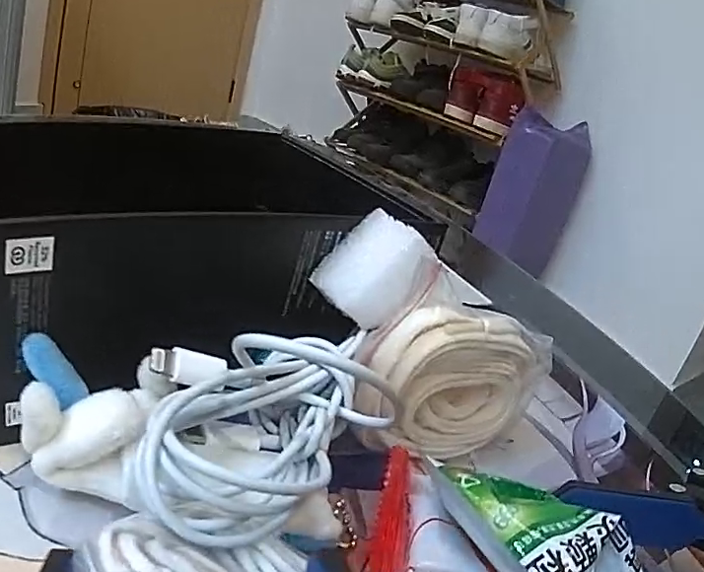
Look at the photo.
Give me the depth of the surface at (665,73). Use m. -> It's 1.39 metres away.
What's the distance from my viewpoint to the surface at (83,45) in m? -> The camera is 2.14 metres from the surface at (83,45).
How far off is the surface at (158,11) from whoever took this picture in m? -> About 2.28 metres.
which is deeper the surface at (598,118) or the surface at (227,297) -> The surface at (598,118) is further.
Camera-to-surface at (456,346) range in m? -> The surface at (456,346) sits about 0.21 metres away.
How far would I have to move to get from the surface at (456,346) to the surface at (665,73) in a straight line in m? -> Roughly 1.56 metres in a straight line.
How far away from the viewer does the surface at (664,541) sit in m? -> Depth: 0.18 metres.
